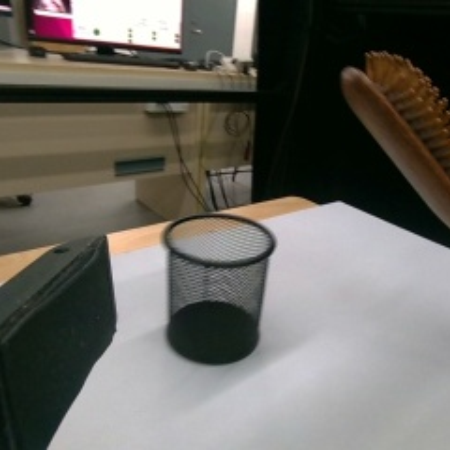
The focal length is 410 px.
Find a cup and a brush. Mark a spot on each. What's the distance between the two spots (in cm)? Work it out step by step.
Cup: pixel (220, 285), depth ≈ 29.6 cm
Brush: pixel (422, 141), depth ≈ 25.7 cm
Difference across the image ≈ 16.4 cm
Depth difference = 29.6 - 25.7 = 3.9 cm
Straight-line distance = √(difference across the image² + depth difference²) = √(16.4² + 3.9²) = 16.9 cm
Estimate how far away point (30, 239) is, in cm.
169.6
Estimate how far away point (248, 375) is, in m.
0.320
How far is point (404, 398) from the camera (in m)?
0.316
